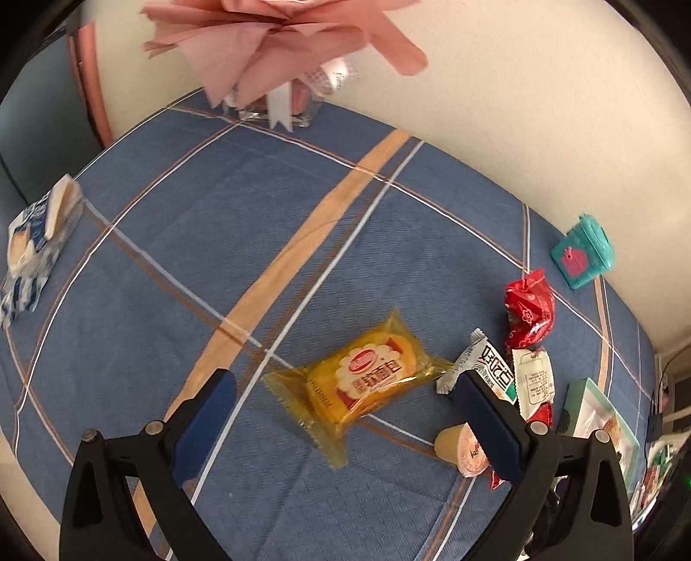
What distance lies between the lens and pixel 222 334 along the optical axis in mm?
184

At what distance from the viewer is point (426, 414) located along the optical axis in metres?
0.187

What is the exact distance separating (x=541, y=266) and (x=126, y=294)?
0.474 meters

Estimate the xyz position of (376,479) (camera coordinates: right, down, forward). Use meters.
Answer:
(0.023, 0.134, 0.160)

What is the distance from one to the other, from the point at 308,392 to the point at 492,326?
18.6 centimetres

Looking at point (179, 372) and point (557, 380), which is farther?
point (557, 380)

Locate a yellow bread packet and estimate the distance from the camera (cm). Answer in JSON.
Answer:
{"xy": [367, 376], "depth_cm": 14.6}

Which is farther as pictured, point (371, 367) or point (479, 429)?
point (371, 367)

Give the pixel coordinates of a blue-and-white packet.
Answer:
[35, 242]

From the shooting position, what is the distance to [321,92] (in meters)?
0.218

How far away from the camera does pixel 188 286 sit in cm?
19.3

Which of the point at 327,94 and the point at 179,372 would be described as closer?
the point at 179,372

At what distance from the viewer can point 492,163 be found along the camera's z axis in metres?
0.351

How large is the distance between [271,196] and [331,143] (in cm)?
12.6

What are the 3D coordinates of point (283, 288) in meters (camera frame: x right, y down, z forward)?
(-0.048, -0.006, 0.209)

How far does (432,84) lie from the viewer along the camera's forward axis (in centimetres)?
29.5

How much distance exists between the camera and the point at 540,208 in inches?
14.10

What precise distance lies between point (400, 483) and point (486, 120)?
1.560 ft

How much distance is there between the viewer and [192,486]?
0.131 meters
